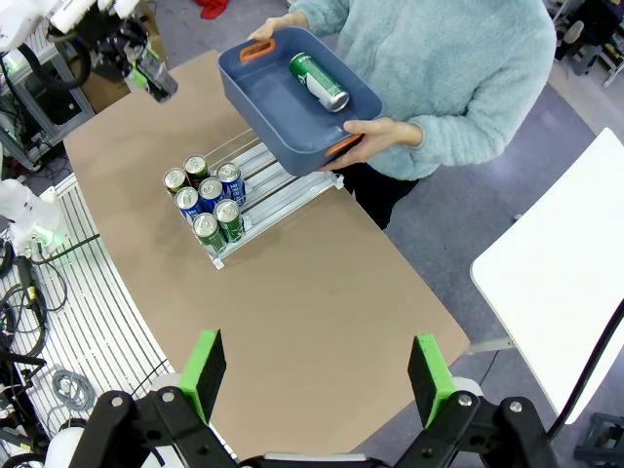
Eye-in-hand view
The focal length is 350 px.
Any idea how far the point at 607,284 is from the point at 581,268?
A) 0.15 meters
B) 0.09 meters
A
Distance of the point at 530,385 from the lens?
A) 1.59 meters
B) 0.90 meters
C) 0.50 meters
A
Estimate how far from the lens the point at 607,284 is.
A) 1.50 meters
B) 0.48 meters
C) 0.85 meters
D) 2.66 meters
C
What margin of depth does the point at 518,177 have over the point at 46,442?
A) 2.01 meters
B) 0.87 meters
C) 1.32 meters
D) 0.58 meters
C
What's the distance to the point at 508,197 from the camera position?
A) 5.40 meters
B) 1.97 meters
C) 3.26 meters
B
How much distance lies between the point at 530,385 and the point at 518,177, point to point?
A) 0.66 meters
B) 1.32 meters
B
